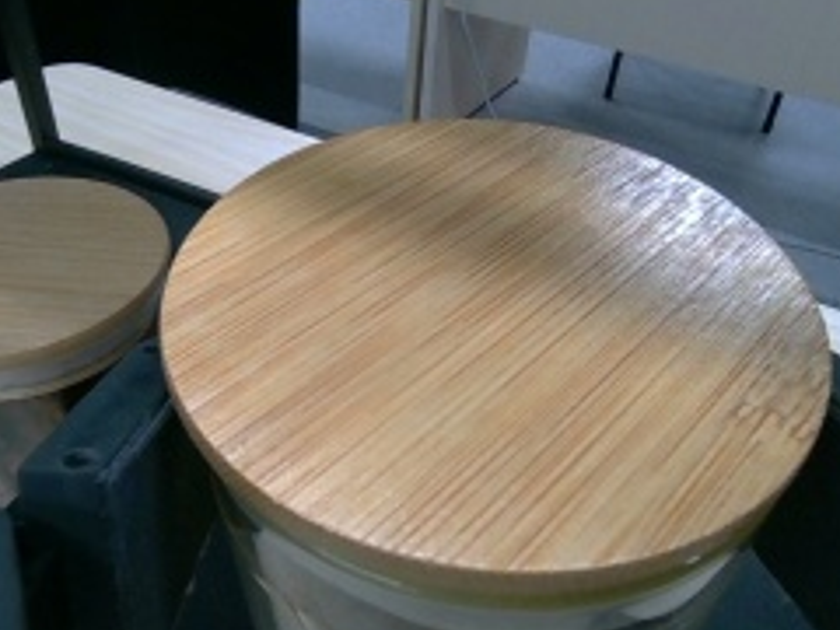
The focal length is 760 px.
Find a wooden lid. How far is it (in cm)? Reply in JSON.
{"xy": [498, 348], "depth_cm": 6.6}
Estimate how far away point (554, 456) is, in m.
0.061
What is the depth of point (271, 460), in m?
0.057
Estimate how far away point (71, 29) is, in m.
1.085
